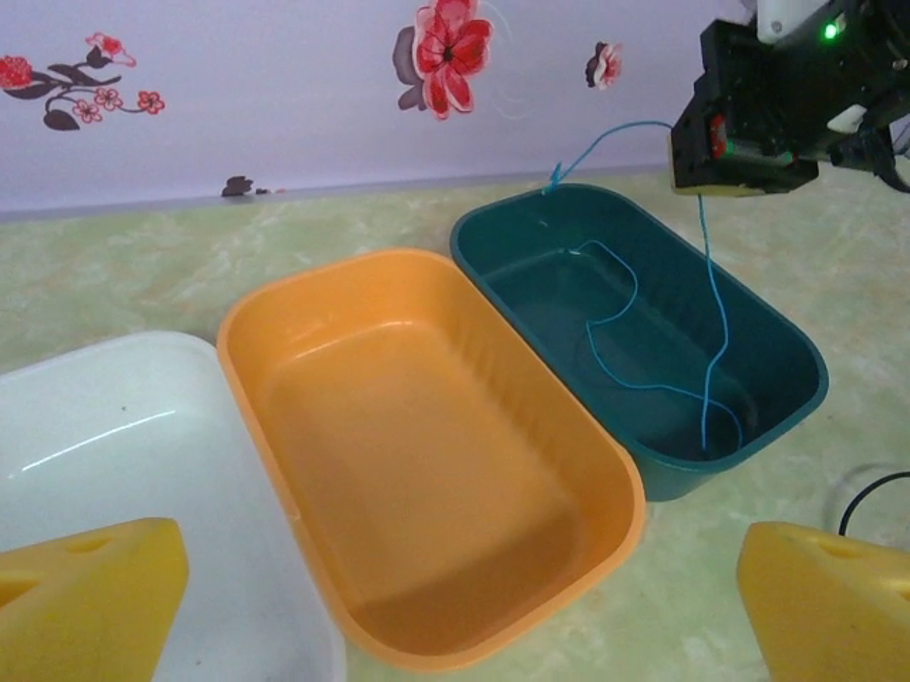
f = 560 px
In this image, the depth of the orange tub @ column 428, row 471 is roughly 34.0 centimeters.
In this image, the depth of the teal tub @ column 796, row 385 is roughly 34.9 centimeters.
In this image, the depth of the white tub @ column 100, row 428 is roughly 33.5 centimeters.
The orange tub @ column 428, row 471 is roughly 16.1 centimeters across.
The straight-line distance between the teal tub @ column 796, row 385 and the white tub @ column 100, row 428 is 43.1 centimeters.
